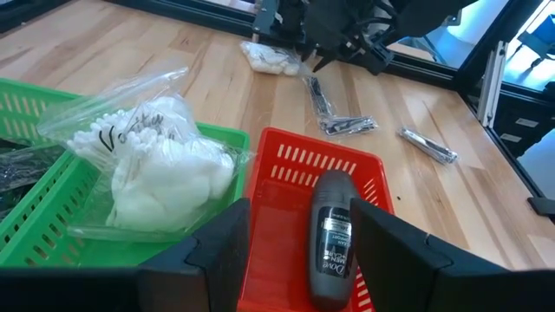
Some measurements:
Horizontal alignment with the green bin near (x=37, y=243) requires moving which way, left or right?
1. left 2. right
1.
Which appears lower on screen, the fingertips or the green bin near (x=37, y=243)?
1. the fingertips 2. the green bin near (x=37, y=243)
2.
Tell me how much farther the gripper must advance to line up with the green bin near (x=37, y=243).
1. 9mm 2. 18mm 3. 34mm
3.
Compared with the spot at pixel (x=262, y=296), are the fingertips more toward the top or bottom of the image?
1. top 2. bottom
1.
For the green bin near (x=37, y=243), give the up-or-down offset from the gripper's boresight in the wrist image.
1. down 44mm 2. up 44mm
1.
